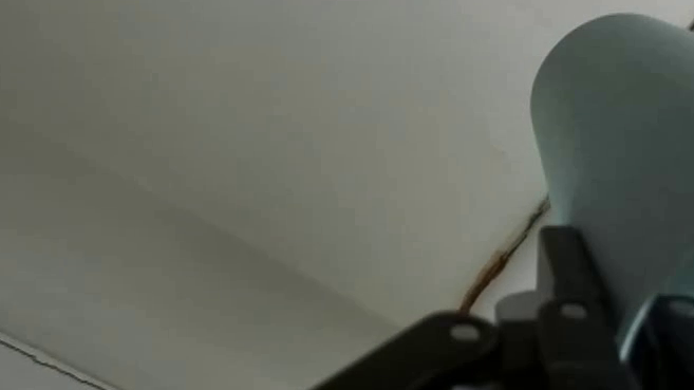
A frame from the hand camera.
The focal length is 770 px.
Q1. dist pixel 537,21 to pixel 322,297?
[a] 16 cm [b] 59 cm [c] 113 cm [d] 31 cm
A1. [a] 16 cm

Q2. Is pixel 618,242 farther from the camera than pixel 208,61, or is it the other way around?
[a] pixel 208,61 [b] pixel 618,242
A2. [a] pixel 208,61

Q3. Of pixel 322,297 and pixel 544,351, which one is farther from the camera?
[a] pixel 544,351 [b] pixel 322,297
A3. [b] pixel 322,297

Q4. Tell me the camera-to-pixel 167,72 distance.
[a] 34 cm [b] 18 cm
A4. [a] 34 cm

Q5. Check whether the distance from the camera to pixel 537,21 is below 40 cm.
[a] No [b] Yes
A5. [b] Yes

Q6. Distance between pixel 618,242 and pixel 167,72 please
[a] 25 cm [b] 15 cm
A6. [a] 25 cm

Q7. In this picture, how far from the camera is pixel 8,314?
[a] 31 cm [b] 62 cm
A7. [a] 31 cm

